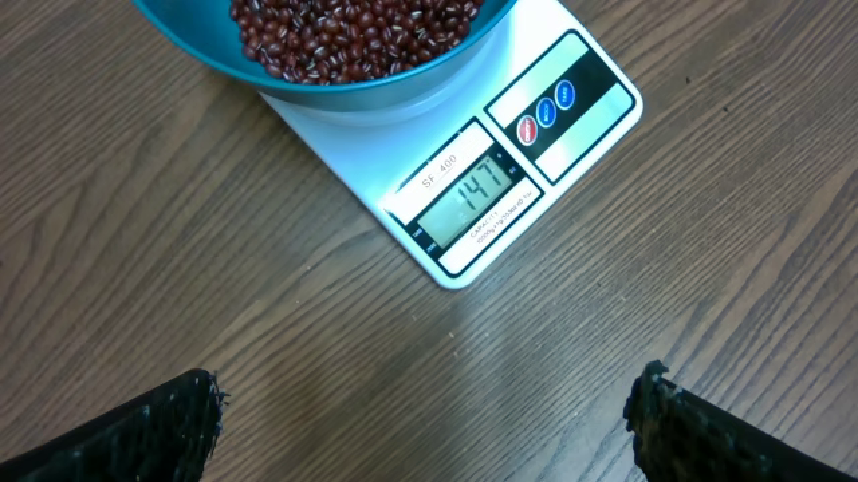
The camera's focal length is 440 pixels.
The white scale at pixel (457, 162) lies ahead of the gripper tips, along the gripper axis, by fifteen centimetres.
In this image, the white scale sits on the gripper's right.
